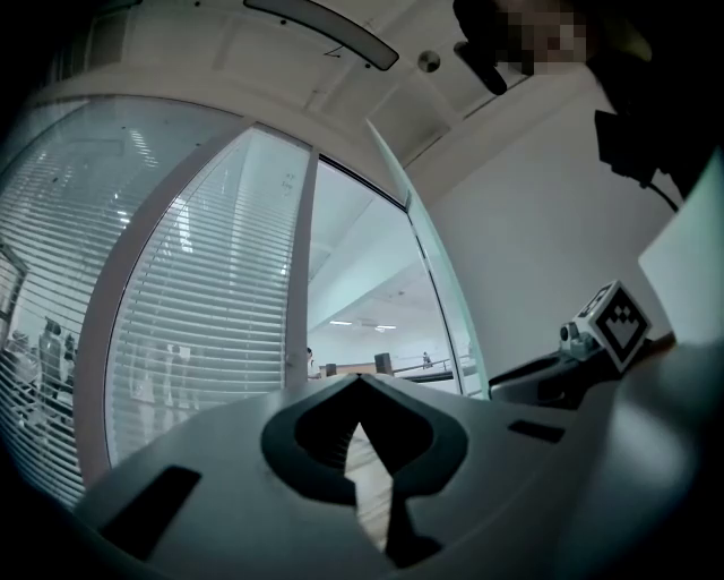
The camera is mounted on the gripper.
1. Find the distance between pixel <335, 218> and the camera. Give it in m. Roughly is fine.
2.9
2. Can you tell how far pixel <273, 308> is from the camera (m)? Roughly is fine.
0.4
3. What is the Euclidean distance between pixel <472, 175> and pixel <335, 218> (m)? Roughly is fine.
2.3
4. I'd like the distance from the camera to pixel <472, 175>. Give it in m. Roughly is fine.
1.2
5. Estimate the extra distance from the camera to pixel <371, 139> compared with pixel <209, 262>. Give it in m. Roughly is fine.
1.5
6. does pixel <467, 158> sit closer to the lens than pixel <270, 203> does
no
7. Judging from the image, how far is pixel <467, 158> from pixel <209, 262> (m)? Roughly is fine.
2.3
